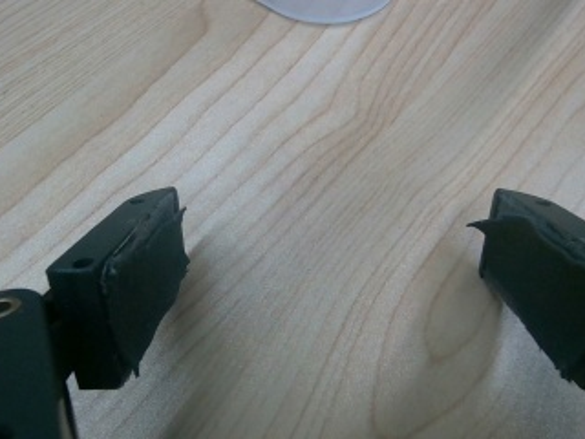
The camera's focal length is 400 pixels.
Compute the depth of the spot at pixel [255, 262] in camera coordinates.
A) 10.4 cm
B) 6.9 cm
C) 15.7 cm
A)
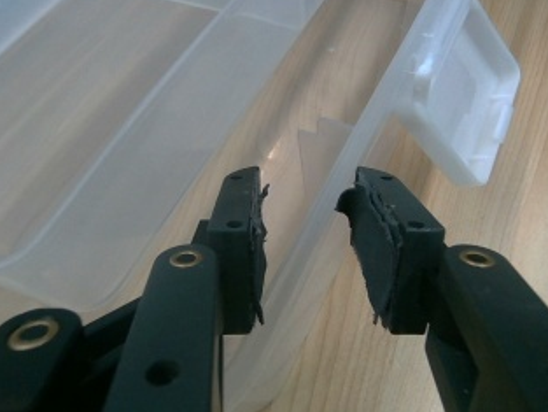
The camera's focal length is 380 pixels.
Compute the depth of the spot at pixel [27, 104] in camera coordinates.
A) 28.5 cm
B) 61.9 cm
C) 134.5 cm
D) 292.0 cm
A)
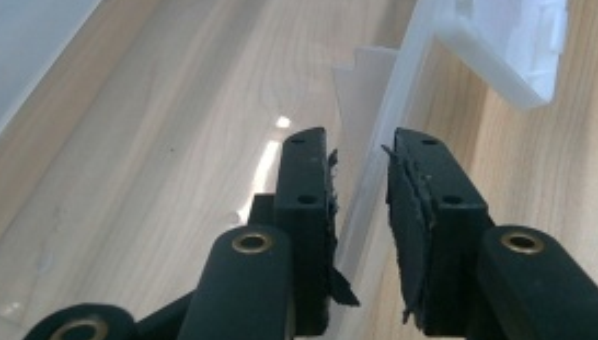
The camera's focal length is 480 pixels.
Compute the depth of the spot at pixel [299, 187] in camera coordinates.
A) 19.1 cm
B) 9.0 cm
B)
